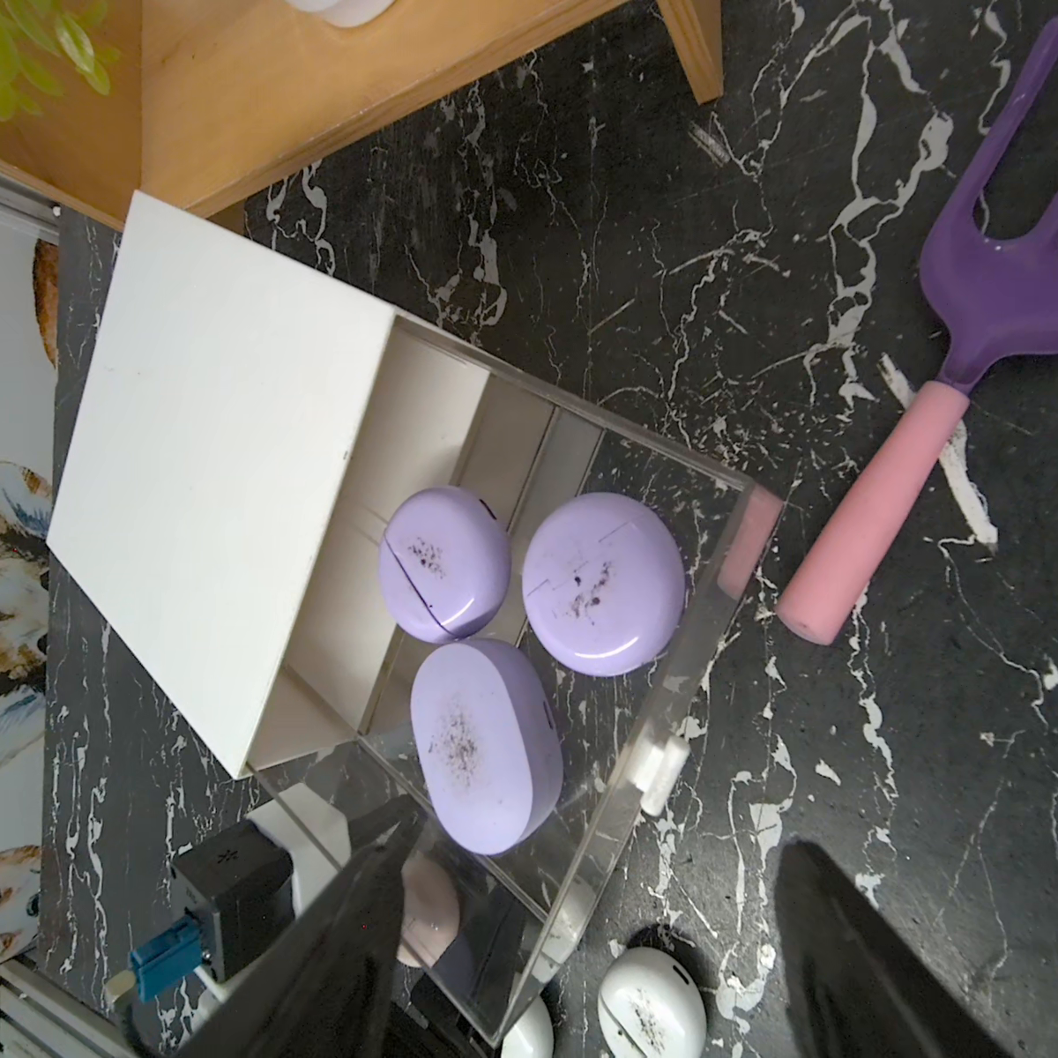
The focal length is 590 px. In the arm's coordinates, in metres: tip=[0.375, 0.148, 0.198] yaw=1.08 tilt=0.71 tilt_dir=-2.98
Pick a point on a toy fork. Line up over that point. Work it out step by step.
Toy fork: at (1032, 276)
Going straight down, the gripper lands at: (789, 695)
Error right in the image: about 0.089 m
Error up in the image: about 0.150 m
Image right, in the arm's axes = (cos(yaw), sin(yaw)) = (cos(1.08), sin(1.08)) = (0.471, 0.882)
Image up, in the arm's axes = (-sin(yaw), cos(yaw)) = (-0.882, 0.471)
Move = error right * image right + error up * image up = 0.089 * (0.471, 0.882) + 0.150 * (-0.882, 0.471) = (-0.090, 0.149) m
New position = tip + move = (0.375, 0.148) + (-0.090, 0.149) = (0.285, 0.297) m
Length of the move = sqrt((-0.090)^2 + 0.149^2) = 0.174 m
Already lined up (within 0.02 m)? 0.174 >= 0.02, so no
